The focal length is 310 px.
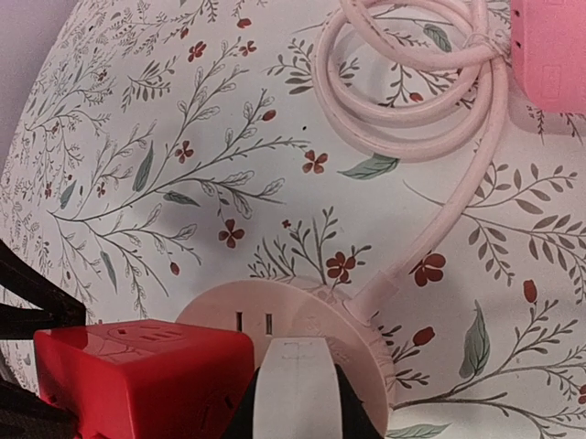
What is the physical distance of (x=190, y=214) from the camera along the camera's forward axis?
0.17 m

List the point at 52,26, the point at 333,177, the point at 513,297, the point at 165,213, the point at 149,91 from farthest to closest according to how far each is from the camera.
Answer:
1. the point at 52,26
2. the point at 149,91
3. the point at 165,213
4. the point at 333,177
5. the point at 513,297

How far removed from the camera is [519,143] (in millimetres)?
110

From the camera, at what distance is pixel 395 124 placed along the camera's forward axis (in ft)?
0.43

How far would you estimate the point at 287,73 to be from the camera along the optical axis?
0.16m

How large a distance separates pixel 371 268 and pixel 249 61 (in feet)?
0.45

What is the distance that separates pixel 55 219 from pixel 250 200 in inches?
8.41

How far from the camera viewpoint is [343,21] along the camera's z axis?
0.15m

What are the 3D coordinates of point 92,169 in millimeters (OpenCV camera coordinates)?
(-163, -39, 216)

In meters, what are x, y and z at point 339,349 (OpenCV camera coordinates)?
(0.015, 0.044, 0.098)

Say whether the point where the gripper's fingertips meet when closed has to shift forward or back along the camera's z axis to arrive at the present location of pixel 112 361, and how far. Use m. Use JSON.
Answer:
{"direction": "back", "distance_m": 0.032}

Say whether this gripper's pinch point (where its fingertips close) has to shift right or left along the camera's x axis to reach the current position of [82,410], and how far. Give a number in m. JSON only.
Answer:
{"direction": "left", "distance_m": 0.060}

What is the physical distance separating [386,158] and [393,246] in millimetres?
39

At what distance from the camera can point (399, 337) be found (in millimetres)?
118

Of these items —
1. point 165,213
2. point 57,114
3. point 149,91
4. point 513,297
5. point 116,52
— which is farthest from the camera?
point 57,114

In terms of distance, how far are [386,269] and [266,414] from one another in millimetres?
81

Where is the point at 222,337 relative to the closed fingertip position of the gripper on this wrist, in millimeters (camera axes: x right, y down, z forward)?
(-27, -11, 10)

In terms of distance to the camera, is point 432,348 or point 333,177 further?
point 333,177

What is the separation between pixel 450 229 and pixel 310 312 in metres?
0.07

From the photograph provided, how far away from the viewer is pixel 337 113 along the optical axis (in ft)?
0.47

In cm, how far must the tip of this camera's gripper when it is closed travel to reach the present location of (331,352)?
1.5

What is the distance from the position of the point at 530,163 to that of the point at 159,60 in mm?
250

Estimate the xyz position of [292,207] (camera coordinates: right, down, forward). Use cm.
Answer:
(-0.1, -0.5, 14.5)

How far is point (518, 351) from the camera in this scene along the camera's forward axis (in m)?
0.10

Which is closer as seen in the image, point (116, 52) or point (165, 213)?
point (165, 213)

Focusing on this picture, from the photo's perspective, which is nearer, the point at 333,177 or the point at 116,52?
the point at 333,177

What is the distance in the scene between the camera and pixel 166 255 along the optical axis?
0.17 meters
